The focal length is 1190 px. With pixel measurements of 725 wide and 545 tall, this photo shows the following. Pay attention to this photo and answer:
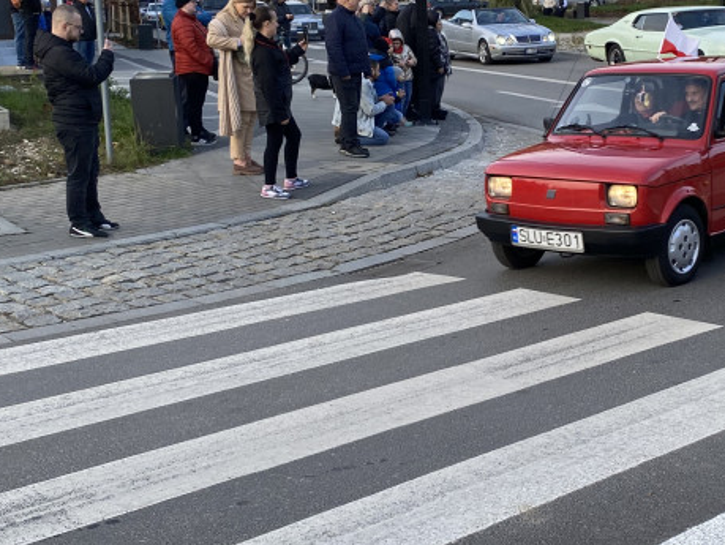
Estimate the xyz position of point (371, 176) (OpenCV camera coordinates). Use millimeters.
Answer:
(115, -1074, 13229)

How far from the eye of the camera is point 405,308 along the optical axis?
807 centimetres

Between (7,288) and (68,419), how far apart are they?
10.2ft

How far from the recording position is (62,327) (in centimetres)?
796

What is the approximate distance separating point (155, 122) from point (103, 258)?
5.13 metres

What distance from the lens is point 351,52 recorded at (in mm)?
14099

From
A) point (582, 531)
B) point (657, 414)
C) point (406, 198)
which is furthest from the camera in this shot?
point (406, 198)

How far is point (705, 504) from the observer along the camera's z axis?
468cm

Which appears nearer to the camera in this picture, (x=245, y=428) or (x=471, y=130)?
(x=245, y=428)

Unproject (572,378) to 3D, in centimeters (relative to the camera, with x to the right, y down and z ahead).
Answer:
(114, 57, 636)

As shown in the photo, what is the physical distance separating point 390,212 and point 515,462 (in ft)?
21.4

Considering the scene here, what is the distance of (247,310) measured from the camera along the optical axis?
822 centimetres

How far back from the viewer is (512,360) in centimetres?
674

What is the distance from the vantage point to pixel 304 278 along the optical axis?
9.12m

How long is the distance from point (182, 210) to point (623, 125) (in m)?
4.56

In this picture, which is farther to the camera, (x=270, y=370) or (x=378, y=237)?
(x=378, y=237)

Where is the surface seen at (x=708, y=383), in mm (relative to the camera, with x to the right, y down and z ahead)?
(1828, 586, 6158)

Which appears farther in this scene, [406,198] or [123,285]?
[406,198]

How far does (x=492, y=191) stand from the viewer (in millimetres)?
8643

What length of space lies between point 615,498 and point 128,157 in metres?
10.4

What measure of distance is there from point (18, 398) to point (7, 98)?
11962 millimetres

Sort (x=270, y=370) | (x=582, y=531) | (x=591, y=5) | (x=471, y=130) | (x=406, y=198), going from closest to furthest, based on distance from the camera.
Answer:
(x=582, y=531), (x=270, y=370), (x=406, y=198), (x=471, y=130), (x=591, y=5)

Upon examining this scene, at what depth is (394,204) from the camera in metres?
12.0
